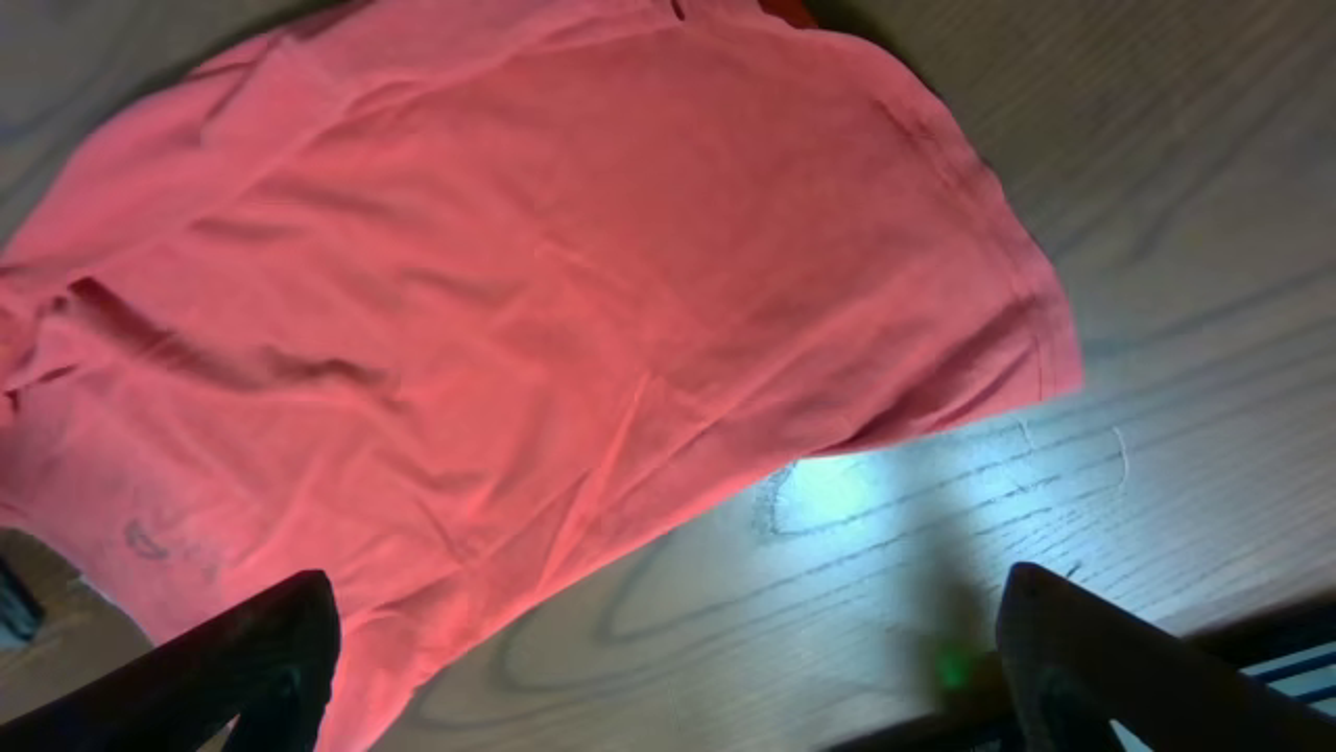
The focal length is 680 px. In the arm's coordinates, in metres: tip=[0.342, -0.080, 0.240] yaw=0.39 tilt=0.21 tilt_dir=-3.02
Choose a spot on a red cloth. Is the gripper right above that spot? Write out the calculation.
Red cloth: pixel (512, 262)
Going straight down, the gripper lands at: (770, 258)
Offset right in the picture: about -0.133 m
Offset up in the picture: about -0.007 m
Picture right, in the arm's axes = (cos(yaw), sin(yaw)) = (cos(0.39), sin(0.39)) = (0.925, 0.380)
Picture up, in the arm's axes = (-sin(yaw), cos(yaw)) = (-0.380, 0.925)
Move = offset right * picture right + offset up * picture up = -0.133 * (0.925, 0.380) + (-0.007) * (-0.380, 0.925) = (-0.120, -0.057) m
New position = tip + move = (0.342, -0.080) + (-0.120, -0.057) = (0.222, -0.137) m
Distance to move = sqrt((-0.120)^2 + (-0.057)^2) = 0.133 m
Lined up (within 0.02 m)? 0.133 >= 0.02, so no
